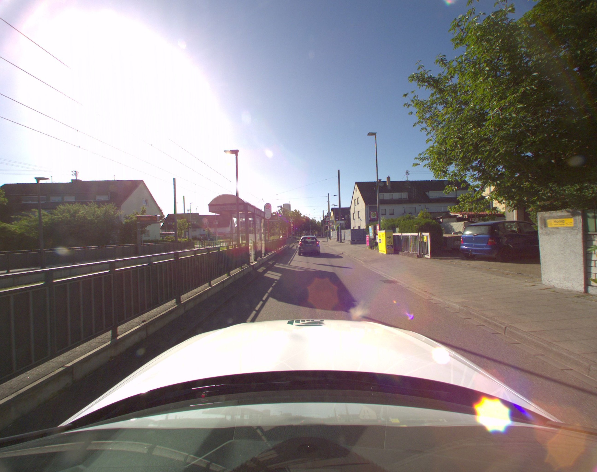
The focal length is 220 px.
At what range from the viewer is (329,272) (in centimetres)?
911

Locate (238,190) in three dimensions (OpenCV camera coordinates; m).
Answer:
(-2.57, -1.73, 8.91)

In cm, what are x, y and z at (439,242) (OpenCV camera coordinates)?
(708, 38, 1156)

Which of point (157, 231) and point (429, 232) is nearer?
point (429, 232)

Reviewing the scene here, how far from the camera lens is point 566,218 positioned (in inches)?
186

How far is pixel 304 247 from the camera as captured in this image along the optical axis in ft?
54.0

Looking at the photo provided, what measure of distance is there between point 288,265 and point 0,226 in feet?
103

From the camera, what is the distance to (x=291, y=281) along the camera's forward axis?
7.38 meters

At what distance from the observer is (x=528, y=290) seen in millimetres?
4948

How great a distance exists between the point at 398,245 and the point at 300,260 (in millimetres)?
6297

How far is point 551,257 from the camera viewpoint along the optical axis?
502cm

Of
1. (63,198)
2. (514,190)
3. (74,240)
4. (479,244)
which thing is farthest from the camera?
(63,198)

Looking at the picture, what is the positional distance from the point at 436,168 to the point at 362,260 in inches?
262

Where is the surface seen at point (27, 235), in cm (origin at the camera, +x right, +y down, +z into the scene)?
(-2671, 4, 2168)

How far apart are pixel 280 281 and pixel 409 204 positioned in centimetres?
3985

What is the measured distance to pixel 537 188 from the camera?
541 centimetres

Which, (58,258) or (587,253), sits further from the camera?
(58,258)

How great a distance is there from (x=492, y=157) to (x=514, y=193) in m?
2.45

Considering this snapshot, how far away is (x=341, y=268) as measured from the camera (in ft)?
33.7

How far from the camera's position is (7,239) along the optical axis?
22.2 meters

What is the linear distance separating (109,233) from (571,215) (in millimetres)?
35830

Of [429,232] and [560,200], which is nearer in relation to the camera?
[560,200]

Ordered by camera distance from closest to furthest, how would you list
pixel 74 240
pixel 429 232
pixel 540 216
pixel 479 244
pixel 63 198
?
1. pixel 540 216
2. pixel 479 244
3. pixel 429 232
4. pixel 74 240
5. pixel 63 198
